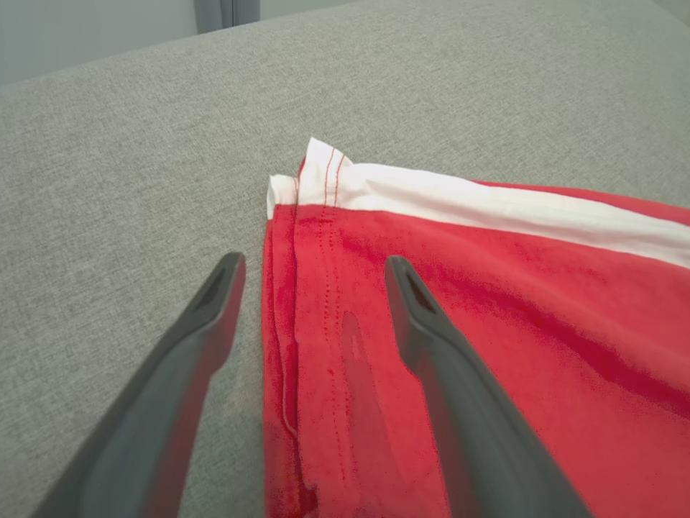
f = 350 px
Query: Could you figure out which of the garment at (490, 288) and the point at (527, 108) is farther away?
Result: The point at (527, 108)
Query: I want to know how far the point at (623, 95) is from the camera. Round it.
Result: 29 cm
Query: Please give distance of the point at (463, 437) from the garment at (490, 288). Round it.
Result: 11 cm
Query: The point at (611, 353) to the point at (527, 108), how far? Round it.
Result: 17 cm
